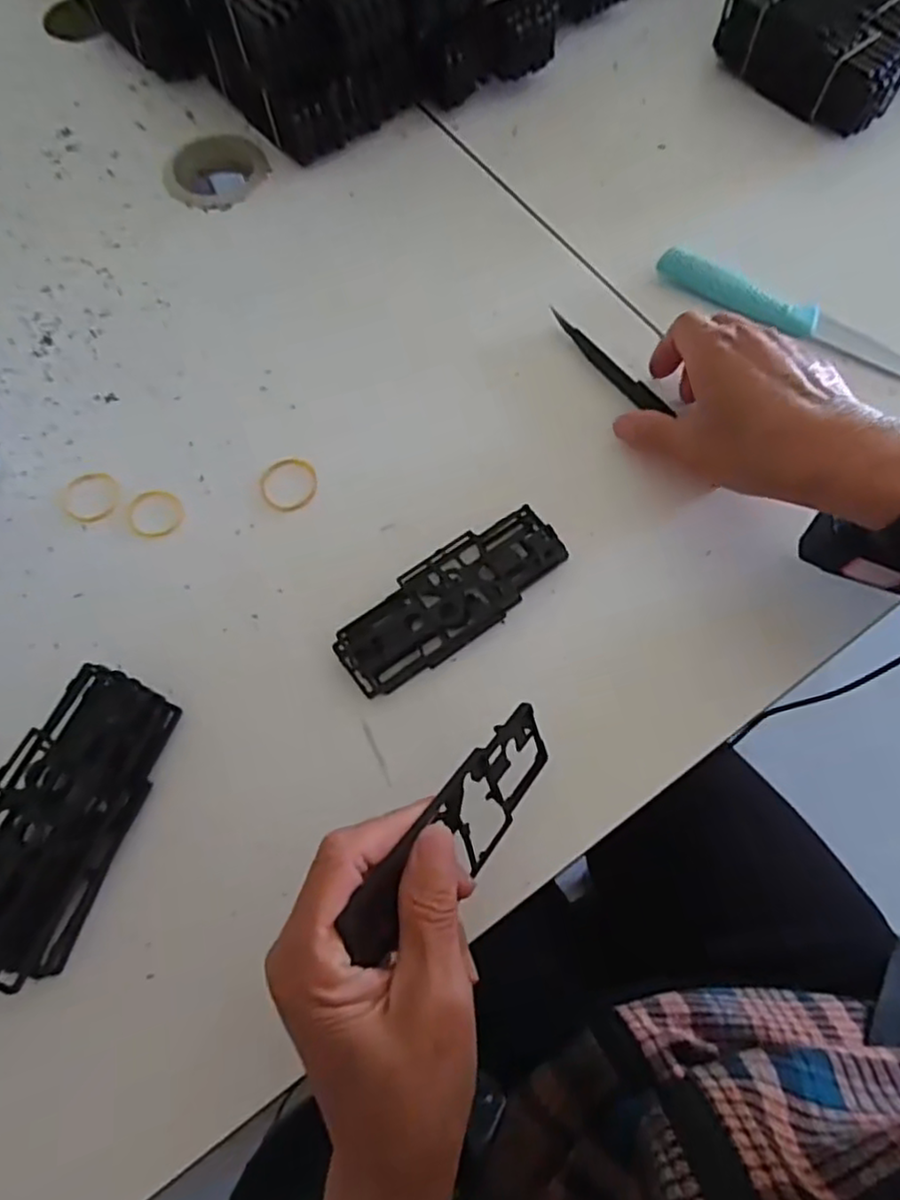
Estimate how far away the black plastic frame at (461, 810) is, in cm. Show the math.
Endpoints: (541, 737), (350, 960)
True span ≈ 11.6 cm
Span in the image = √((541 - 350)² + (960 - 737)²) = 294 px
Focal length ≈ 670 px
Distance from the camera = focal length · true span / span in the image = 670 · 11.6 / 294 = 26.4 cm
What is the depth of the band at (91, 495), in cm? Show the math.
Endpoints: (62, 499), (120, 498)
True span ≈ 3.2 cm
Span in the image = √((120 - 62)² + (499 - 498)²) = 58 px
Distance from the camera = focal length · true span / span in the image = 670 · 3.2 / 58 = 37.0 cm
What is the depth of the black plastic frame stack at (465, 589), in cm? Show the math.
Endpoints: (348, 671), (551, 527)
True span ≈ 12.9 cm
Span in the image = √((551 - 348)² + (671 - 527)²) = 249 px
Distance from the camera = focal length · true span / span in the image = 670 · 12.9 / 249 = 34.7 cm
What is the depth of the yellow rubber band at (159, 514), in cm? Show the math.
Endpoints: (126, 514), (185, 514)
True span ≈ 3.2 cm
Span in the image = 185 - 126 = 59 px
Distance from the camera = focal length · true span / span in the image = 670 · 3.2 / 59 = 36.3 cm
